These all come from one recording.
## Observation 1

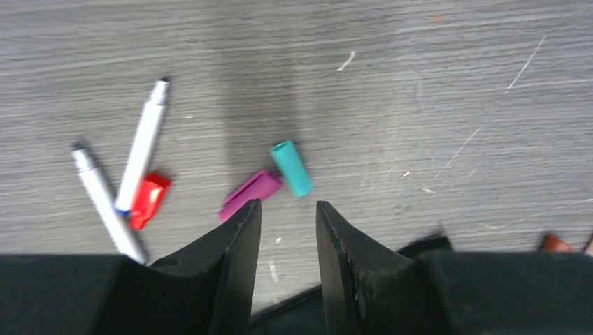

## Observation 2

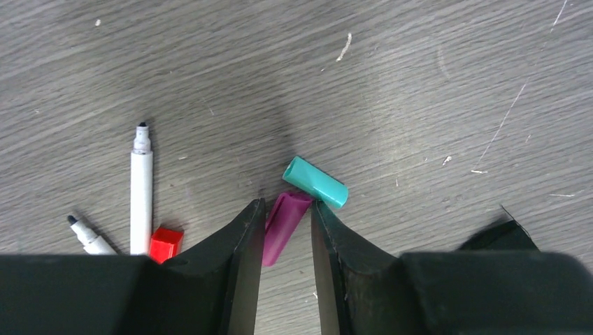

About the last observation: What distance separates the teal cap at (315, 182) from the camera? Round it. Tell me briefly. Approximately 0.14 metres.
